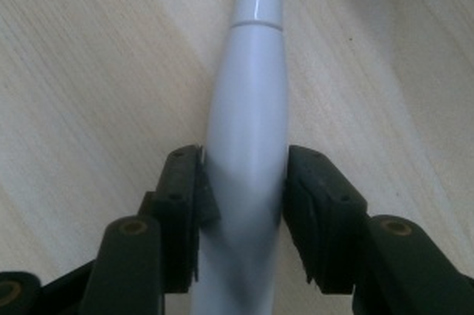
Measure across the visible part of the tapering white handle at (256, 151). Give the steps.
Real span ≈ 2.1 cm
Edges: (205, 146), (285, 154)
Span in the image = √((285 - 205)² + (154 - 146)²) = 80 px
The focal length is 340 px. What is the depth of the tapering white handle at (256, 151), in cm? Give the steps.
Depth = focal length × real span / span in the image = 340 × 2.1 / 80 = 8.9 cm
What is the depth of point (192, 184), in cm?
7.7
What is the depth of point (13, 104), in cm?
11.6
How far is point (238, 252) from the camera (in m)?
0.086
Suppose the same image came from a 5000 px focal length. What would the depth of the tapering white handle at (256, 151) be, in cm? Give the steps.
Depth = focal length × real span / span in the image = 5000 × 2.1 / 80 = 131.2 cm
